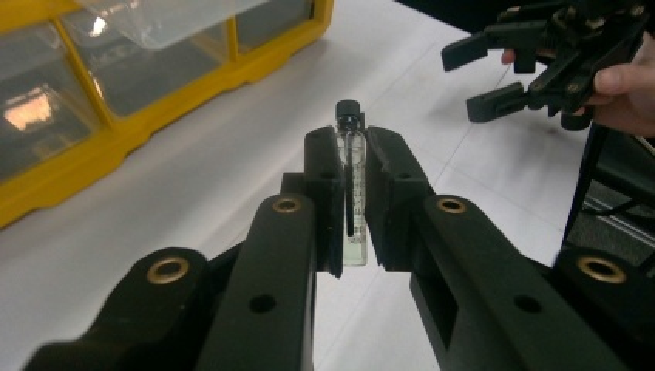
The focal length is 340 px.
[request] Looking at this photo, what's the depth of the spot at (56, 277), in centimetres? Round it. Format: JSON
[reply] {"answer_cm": 20}
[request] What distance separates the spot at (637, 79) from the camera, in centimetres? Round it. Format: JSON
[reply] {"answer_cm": 24}
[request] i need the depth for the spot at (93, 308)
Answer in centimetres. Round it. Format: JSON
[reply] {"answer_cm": 19}
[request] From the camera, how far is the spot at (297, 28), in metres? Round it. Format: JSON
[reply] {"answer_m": 0.36}
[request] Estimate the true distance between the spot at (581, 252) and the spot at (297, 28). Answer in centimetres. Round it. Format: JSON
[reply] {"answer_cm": 35}
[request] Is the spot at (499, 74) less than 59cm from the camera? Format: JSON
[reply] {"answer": true}
